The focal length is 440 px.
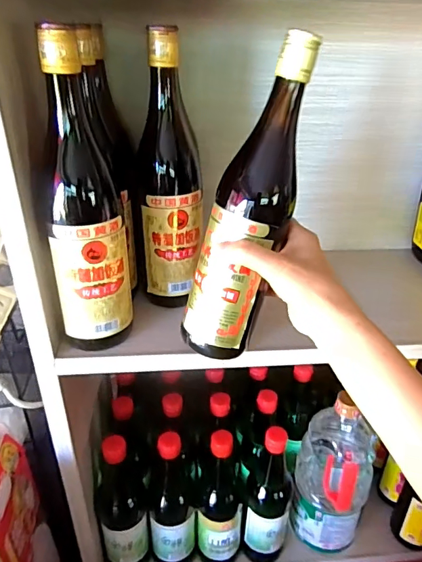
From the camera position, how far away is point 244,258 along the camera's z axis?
36.3cm

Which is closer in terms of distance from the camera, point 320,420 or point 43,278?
point 43,278

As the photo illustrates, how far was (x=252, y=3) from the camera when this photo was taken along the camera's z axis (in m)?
0.50

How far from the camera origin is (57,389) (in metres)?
0.46

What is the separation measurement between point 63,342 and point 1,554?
232 millimetres

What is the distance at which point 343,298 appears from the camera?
0.35 meters

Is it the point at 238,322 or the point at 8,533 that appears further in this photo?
the point at 8,533

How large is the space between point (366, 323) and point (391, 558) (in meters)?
0.57

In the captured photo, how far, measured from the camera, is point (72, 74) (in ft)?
1.14

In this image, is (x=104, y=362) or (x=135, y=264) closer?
(x=104, y=362)

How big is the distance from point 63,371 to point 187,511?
12.60 inches

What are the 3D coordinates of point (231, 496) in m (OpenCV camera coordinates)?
(0.029, 0.302, 0.621)

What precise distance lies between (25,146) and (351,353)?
31.9cm

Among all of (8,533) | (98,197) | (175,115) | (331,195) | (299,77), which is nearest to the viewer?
(299,77)

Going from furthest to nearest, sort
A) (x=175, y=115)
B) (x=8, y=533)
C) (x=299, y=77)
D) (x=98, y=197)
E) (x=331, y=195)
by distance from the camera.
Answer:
(x=331, y=195), (x=8, y=533), (x=175, y=115), (x=98, y=197), (x=299, y=77)

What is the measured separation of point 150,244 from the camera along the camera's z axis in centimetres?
47.6

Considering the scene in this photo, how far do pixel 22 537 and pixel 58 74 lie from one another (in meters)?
0.51

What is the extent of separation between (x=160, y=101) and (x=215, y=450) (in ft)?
1.40

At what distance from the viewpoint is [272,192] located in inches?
14.74

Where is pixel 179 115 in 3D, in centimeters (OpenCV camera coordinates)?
(-3.1, -16.7, 44.3)

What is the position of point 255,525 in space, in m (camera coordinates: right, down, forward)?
(0.068, 0.364, 0.662)

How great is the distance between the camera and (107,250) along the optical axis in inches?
15.67

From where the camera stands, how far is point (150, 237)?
1.549ft
